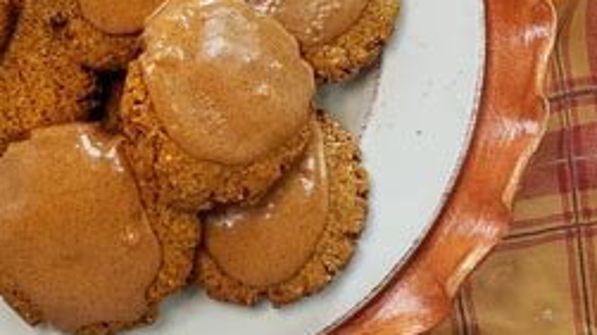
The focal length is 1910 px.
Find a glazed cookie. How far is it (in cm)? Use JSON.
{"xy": [82, 234], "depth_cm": 69.6}
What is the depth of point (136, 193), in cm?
69.7
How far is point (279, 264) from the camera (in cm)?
70.1
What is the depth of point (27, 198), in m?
0.699
